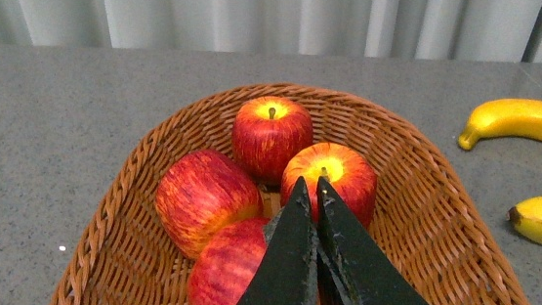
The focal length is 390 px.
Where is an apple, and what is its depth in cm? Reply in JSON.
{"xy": [204, 193], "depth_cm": 24.2}
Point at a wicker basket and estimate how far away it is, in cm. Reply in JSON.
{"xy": [124, 280], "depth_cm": 23.2}
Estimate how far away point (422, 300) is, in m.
0.06
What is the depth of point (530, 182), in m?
0.37
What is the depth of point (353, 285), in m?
0.06
